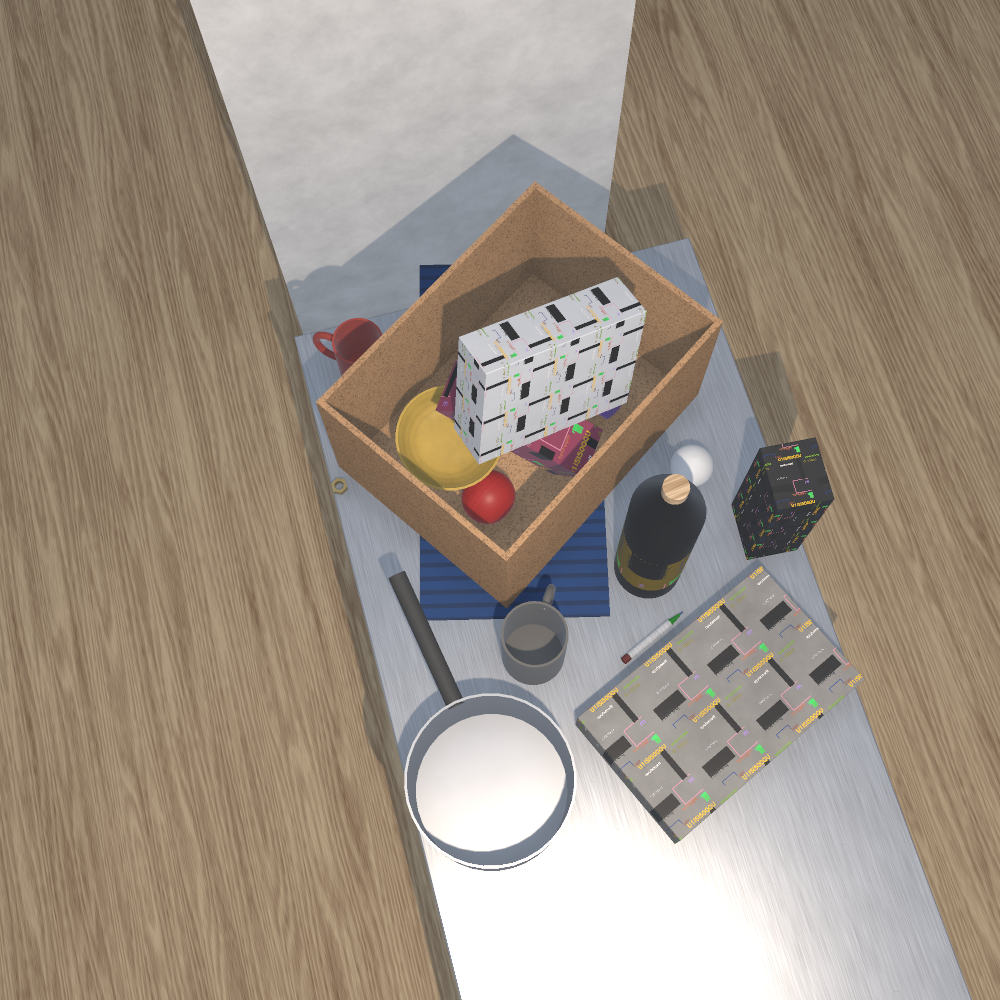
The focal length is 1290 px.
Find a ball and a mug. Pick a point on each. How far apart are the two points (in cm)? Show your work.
Ball: pixel (692, 463), depth ≈ 167.9 cm
Mug: pixel (534, 640), depth ≈ 165.7 cm
Gap across the image ≈ 30.8 cm
Depth gap = 167.9 − 165.7 = 2.2 cm
Total distance = √(gap across the image² + depth gap²) = √(30.8² + 2.2²) = 30.9 cm
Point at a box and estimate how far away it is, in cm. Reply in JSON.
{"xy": [781, 498], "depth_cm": 150.1}
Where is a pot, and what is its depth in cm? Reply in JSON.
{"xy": [484, 767], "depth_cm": 160.5}
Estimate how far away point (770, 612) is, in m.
1.613
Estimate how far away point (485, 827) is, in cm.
158.2
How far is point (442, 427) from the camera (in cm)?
168.1
